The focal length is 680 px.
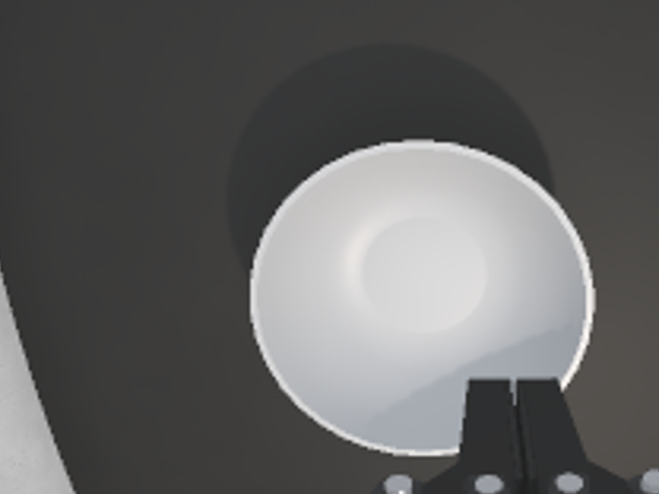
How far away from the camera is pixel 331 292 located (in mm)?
315

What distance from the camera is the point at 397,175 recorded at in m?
0.28

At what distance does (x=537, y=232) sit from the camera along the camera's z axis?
276 mm

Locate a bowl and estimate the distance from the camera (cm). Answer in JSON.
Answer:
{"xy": [416, 292], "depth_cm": 31.4}

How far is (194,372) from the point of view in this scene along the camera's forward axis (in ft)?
1.16

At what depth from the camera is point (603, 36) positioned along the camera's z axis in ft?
0.87
